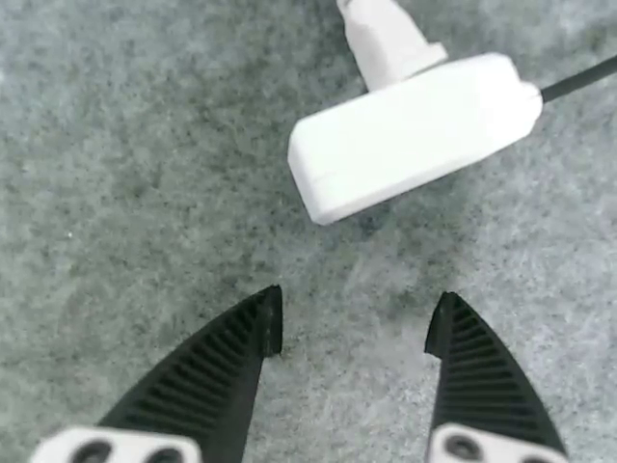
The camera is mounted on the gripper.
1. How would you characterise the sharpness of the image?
The image is somewhat soft and lacks fine detail.
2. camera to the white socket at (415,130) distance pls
The white socket at (415,130) sits about 86 millimetres away.
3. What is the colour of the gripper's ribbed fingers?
Black
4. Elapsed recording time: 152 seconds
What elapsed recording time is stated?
152 seconds
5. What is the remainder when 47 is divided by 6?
5
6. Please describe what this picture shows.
A white block-shaped object with a dark cable at one end and a smaller white piece beside it rests on a mottled grey surface, with two dark ribbed gripper fingers in the foreground.
